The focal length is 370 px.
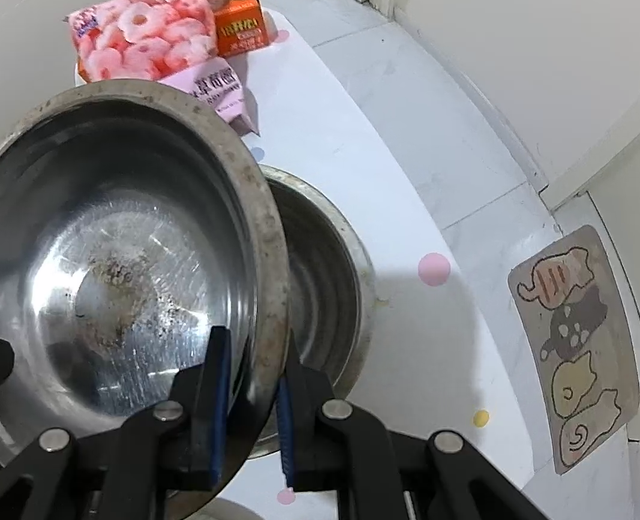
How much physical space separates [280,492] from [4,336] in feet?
0.68

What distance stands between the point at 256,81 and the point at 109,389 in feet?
0.93

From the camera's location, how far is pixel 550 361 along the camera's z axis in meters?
0.91

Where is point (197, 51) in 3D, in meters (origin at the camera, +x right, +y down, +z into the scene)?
(-0.083, -0.151, 0.225)

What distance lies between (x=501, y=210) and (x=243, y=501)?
106.3 cm

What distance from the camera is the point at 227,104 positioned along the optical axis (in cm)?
26.0

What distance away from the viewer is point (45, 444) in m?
0.05

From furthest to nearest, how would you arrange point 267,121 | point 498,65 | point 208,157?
point 498,65
point 267,121
point 208,157

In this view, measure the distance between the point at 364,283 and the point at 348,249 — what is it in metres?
0.02

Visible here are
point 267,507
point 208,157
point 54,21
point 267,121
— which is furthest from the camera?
point 54,21

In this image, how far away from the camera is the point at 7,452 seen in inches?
4.10

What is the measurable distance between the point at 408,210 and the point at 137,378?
0.714 ft

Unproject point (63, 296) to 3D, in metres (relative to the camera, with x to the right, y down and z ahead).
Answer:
(-0.126, 0.020, 0.151)

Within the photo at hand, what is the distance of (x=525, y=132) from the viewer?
0.99 metres

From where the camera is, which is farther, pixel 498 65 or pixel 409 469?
pixel 498 65

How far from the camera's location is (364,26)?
1230 millimetres

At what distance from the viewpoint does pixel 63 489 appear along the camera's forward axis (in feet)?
0.15

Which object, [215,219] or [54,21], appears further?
[54,21]

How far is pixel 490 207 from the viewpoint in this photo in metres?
1.03

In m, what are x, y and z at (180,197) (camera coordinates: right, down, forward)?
(-0.057, -0.026, 0.143)

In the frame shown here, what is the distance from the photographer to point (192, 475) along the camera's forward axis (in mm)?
61

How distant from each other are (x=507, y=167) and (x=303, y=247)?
3.531 feet

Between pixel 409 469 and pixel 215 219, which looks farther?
pixel 215 219
